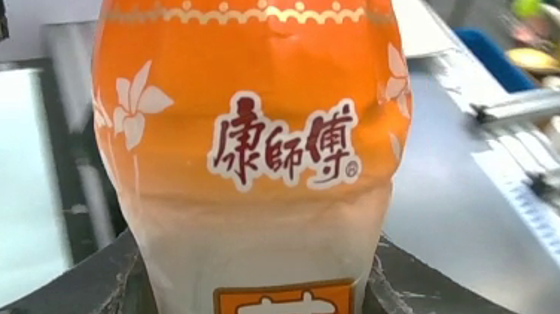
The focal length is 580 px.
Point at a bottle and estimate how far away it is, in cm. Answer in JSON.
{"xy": [253, 93], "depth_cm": 8.2}
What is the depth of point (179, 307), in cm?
8.2
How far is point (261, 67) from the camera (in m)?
0.082
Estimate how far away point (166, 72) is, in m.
0.084
